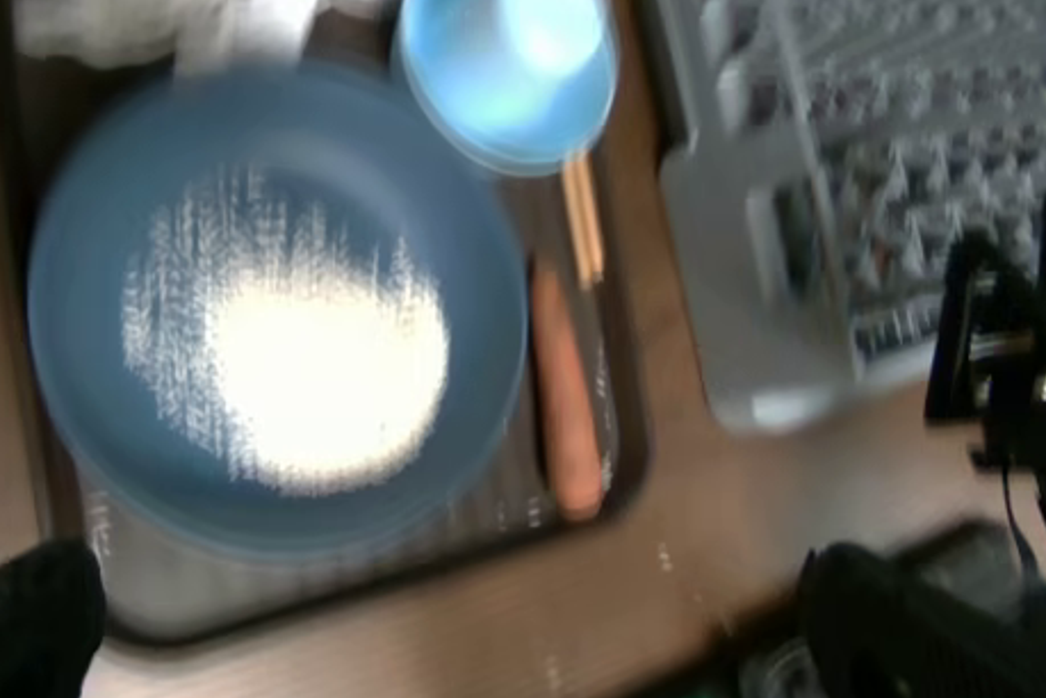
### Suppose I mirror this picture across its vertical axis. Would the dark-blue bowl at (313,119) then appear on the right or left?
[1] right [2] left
1

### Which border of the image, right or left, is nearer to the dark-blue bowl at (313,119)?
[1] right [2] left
2

